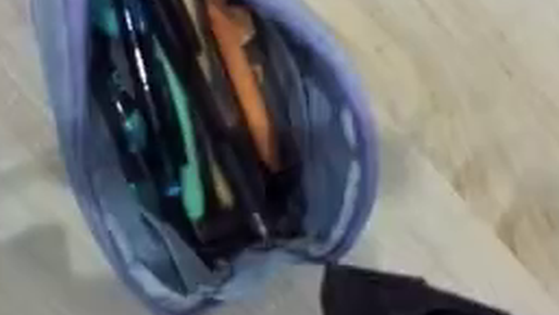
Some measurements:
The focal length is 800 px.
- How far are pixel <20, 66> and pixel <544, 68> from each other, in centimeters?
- 25.2 cm
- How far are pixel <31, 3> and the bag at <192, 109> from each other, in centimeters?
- 9.1 cm
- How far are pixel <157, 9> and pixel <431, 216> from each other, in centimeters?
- 17.0 cm
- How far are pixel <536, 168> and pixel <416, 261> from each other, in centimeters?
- 7.4 cm
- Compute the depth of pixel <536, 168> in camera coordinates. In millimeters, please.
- 421 mm
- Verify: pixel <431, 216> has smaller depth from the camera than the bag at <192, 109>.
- no
